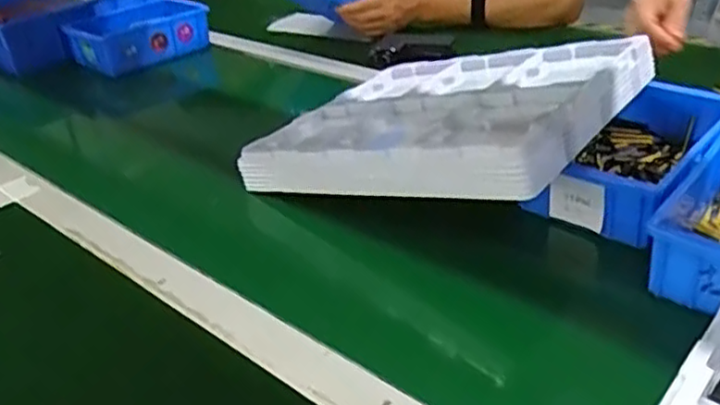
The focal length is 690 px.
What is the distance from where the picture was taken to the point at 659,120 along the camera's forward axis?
67.7cm

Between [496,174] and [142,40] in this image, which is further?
[142,40]

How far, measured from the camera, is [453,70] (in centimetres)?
76.2

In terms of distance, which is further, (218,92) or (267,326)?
(218,92)

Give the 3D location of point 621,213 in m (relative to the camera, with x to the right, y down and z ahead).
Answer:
(0.210, 0.009, 0.550)

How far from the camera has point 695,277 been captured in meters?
0.473

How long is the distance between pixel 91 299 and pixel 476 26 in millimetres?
709

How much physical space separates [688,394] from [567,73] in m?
0.392

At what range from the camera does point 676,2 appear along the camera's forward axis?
2.508 ft

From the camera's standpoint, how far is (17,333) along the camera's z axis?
23.52 inches

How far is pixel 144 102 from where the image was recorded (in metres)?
1.190

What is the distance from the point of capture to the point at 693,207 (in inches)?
22.50

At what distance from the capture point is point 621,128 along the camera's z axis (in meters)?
0.697

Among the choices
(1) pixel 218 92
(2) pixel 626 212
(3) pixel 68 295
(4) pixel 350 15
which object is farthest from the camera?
(1) pixel 218 92

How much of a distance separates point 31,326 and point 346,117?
0.369 m

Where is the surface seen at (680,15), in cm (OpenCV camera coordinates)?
(35.8, -21.0, 76.7)

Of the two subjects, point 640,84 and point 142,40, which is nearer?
point 640,84

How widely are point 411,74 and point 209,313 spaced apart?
1.439 ft

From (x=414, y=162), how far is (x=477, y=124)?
78mm

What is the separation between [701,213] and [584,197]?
0.103 metres

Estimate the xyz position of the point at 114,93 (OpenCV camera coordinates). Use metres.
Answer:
(-0.410, -0.181, 1.143)

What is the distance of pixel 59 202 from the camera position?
2.362 ft

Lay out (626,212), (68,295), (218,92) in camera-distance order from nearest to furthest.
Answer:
(626,212)
(68,295)
(218,92)
